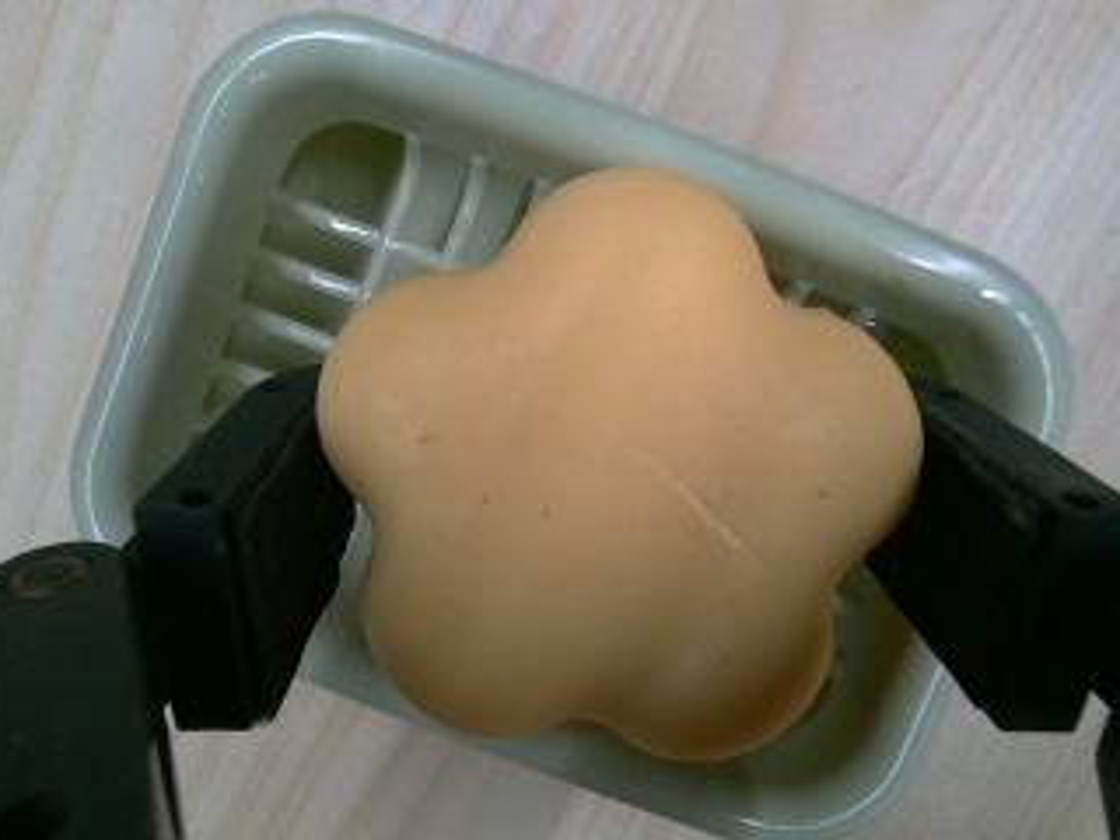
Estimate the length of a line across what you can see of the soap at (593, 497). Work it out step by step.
Actual span ≈ 5.6 cm
Edge pixels: (407, 697), (780, 299)
Span in the image = √((780 - 407)² + (697 - 299)²) = 545 px
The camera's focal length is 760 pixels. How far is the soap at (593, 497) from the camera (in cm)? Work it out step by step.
Depth = focal length · actual span / span in the image = 760 · 5.6 / 545 = 7.8 cm
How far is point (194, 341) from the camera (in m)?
0.112
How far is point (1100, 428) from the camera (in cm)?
13.2
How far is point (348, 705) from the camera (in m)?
0.139
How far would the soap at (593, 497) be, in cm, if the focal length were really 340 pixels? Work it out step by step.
Depth = focal length · actual span / span in the image = 340 · 5.6 / 545 = 3.5 cm
